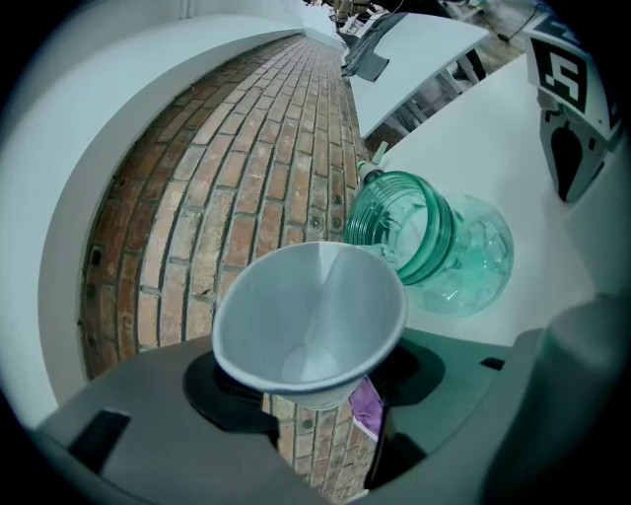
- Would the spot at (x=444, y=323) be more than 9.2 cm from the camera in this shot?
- Yes
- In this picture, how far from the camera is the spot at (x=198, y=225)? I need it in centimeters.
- Roughly 26.1 cm
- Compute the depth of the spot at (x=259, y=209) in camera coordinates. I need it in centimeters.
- Roughly 32.0 cm
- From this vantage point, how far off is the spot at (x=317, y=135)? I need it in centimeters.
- Roughly 45.4 cm
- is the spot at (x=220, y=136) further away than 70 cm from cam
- No
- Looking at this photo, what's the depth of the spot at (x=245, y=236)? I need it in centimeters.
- Roughly 29.6 cm
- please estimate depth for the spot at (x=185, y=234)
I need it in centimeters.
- Roughly 24.7 cm
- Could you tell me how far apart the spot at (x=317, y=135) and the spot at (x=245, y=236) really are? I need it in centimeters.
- Roughly 44.1 cm
